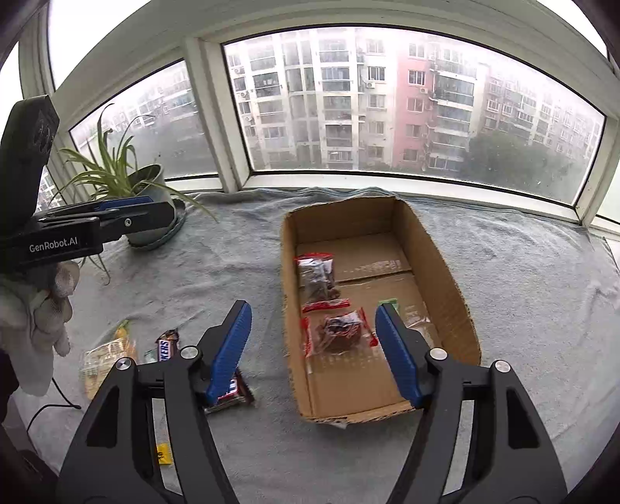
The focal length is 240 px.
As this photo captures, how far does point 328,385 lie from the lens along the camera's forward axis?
21.1 centimetres

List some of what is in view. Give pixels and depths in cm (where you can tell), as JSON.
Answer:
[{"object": "yellow snack bag", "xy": [105, 357]}, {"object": "cardboard box", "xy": [438, 271], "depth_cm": 24.0}, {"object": "window", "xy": [184, 132]}]

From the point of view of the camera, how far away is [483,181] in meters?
0.38

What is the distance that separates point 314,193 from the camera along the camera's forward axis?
42.4 cm

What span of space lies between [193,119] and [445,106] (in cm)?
47.9

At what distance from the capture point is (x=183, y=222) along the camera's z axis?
1.383ft

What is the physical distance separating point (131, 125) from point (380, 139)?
1.911 ft

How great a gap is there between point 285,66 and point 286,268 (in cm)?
32.3

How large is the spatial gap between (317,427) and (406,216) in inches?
10.92

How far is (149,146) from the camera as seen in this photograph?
458 mm

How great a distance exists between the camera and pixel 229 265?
1.115 feet

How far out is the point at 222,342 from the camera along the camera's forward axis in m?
0.08

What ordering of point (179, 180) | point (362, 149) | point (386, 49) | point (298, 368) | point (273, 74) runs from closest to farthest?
point (298, 368) < point (386, 49) < point (273, 74) < point (362, 149) < point (179, 180)

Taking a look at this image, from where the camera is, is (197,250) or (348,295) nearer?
(348,295)

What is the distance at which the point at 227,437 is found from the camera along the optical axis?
0.578 ft

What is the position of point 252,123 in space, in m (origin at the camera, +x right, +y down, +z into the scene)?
(-0.112, -0.229, 0.400)

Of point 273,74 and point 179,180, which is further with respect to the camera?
point 179,180

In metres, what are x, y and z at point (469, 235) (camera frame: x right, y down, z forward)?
(0.261, -0.016, 0.334)
